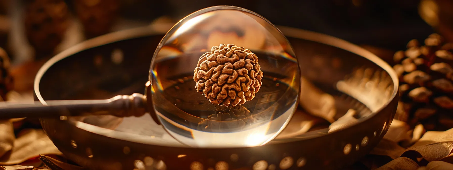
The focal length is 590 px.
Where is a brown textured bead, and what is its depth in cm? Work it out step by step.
Position in the image: (228, 75)
Endpoints: (193, 75), (262, 74)
Apparent size = √((262 − 193)² + (75 − 74)²) = 69 px
True size ≈ 2.5 cm
Distance from the camera = focal length × true size ÷ apparent size = 590 × 2.5 ÷ 69 = 21.4 cm
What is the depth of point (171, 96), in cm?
21.6
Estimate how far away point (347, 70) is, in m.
0.28
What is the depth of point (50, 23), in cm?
30.2
